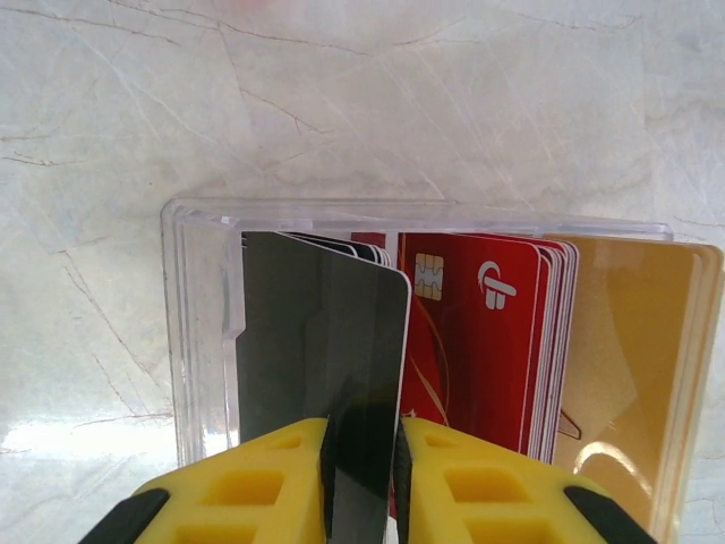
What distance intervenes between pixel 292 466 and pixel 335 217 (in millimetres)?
89

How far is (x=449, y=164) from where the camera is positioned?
0.152m

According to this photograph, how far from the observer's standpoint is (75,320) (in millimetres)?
127

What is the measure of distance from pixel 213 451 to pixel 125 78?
116 millimetres

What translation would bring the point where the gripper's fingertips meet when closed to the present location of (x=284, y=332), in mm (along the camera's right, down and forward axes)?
(-18, -21, 11)

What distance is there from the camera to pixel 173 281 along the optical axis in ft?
0.436

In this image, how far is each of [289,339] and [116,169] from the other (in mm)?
70

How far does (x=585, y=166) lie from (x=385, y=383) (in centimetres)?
13.7

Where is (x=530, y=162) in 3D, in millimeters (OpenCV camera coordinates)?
(63, -41, 162)

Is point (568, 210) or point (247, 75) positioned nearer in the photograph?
point (247, 75)

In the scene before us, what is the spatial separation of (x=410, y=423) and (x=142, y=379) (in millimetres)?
92

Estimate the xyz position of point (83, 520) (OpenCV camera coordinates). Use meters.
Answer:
(-0.086, 0.078, 0.139)

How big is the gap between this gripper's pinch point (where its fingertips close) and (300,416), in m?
0.017

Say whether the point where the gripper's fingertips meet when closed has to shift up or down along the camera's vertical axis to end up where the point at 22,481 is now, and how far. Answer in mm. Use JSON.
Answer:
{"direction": "down", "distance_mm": 27}

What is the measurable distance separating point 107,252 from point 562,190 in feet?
0.517

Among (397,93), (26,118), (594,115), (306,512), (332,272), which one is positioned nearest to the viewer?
(306,512)

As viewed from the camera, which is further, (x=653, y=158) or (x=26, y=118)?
(x=653, y=158)

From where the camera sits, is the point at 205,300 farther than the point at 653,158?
No

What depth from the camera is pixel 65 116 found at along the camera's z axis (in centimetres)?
11.6

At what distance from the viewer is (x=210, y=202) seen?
131 millimetres

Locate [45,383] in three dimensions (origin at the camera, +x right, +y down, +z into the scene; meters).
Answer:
(-0.090, 0.032, 0.128)

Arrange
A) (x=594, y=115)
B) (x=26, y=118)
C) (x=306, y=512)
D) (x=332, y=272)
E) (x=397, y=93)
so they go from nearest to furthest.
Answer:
1. (x=306, y=512)
2. (x=332, y=272)
3. (x=26, y=118)
4. (x=397, y=93)
5. (x=594, y=115)

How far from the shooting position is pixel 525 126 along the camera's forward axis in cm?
15.8

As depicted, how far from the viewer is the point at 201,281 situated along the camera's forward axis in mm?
135

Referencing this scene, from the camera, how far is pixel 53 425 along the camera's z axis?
0.131 meters

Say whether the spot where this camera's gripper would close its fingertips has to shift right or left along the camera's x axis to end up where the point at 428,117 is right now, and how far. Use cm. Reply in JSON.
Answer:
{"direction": "right", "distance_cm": 2.2}

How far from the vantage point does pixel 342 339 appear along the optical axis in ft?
0.282
